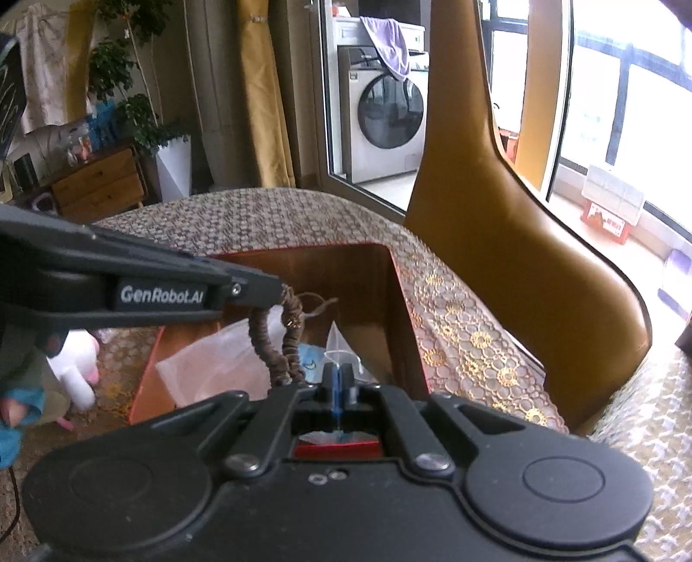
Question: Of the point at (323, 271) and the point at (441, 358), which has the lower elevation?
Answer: The point at (441, 358)

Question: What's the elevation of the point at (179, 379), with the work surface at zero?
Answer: Approx. 4.2 centimetres

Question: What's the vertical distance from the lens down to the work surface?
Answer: Approx. 20.9 centimetres

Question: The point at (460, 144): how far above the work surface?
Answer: Approx. 5.6 centimetres

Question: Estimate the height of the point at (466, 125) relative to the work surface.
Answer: Approx. 9.7 centimetres

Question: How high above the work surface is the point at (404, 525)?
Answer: Approx. 14.8 centimetres

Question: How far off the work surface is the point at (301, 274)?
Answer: Approx. 3.5 centimetres

